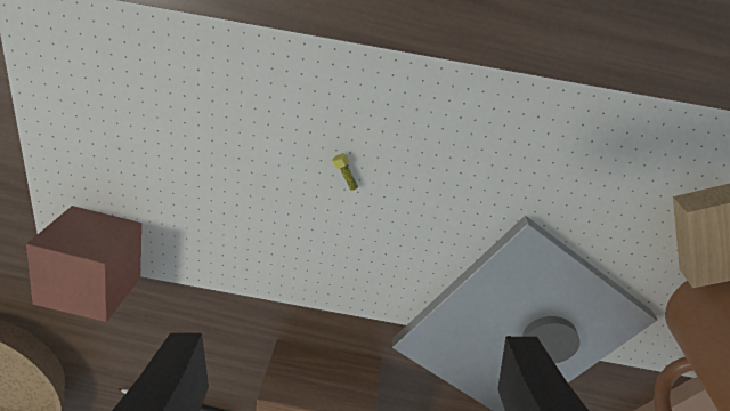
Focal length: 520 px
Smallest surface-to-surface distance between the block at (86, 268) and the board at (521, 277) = 0.20 meters
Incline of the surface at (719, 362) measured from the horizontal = 90°
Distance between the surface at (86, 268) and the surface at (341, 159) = 0.18 meters
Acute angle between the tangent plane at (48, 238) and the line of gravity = 0°
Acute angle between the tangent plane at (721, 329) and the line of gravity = 0°
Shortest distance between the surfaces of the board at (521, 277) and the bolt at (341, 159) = 0.10 meters
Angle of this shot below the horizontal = 61°
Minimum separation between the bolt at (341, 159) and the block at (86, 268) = 0.15 meters
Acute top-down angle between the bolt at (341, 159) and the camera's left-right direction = 66°
